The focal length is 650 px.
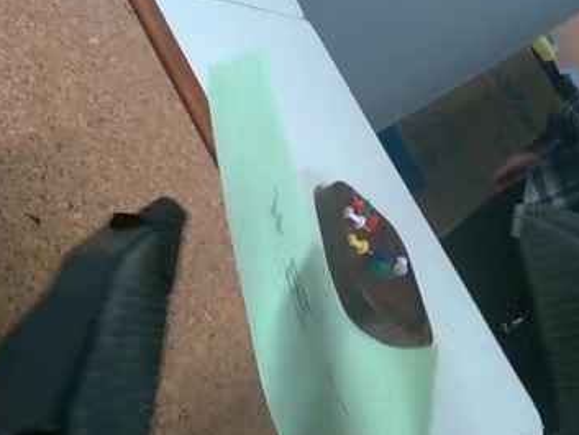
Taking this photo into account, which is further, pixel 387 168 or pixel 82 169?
pixel 387 168

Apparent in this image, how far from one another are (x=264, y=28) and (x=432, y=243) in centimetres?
31.0

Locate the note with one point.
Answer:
(266, 199)

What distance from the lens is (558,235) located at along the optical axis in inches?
3.66

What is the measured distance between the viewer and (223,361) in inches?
7.89

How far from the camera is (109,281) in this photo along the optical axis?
0.252 ft

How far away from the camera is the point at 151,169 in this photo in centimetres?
21.8

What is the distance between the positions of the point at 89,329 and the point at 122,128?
0.15m

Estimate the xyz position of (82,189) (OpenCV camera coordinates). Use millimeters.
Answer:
(-58, -8, 183)

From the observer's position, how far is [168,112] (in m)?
0.25

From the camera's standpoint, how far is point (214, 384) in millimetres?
192

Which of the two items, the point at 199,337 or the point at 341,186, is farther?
the point at 341,186

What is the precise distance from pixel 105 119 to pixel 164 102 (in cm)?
4.2

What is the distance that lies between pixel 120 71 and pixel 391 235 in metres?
0.22

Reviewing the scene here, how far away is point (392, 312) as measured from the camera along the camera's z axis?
0.35m

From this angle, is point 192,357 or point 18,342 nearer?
point 18,342

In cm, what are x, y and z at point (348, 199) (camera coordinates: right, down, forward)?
(3.6, -1.1, 38.8)

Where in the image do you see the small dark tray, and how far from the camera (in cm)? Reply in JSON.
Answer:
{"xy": [404, 314], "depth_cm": 36.1}

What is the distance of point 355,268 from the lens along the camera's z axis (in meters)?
0.34
